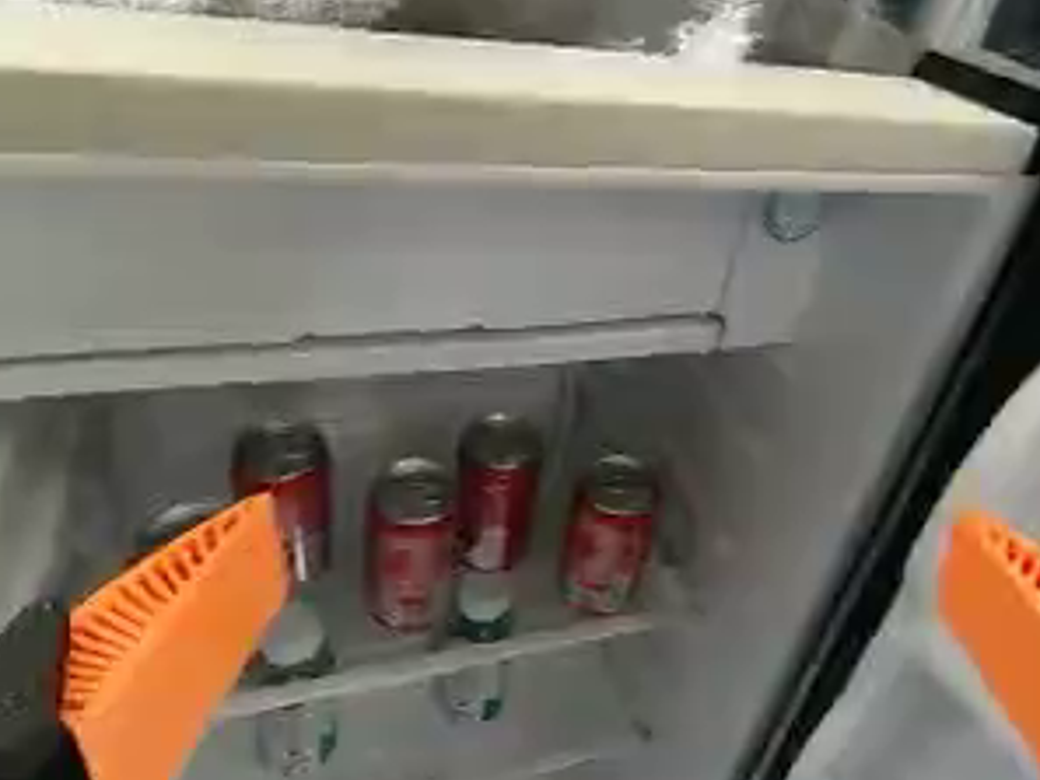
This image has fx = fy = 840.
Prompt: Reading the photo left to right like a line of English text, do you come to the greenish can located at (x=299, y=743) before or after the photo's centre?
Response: before

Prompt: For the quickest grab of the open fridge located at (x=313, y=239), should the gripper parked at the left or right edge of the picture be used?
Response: left

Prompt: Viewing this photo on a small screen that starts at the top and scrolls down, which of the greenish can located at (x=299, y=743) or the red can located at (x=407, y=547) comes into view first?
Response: the red can

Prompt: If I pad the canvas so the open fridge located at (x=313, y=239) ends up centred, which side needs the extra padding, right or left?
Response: left

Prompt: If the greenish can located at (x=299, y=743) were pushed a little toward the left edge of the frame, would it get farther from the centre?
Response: yes

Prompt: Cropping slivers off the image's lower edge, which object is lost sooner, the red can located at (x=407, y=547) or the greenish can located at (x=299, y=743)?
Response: the greenish can

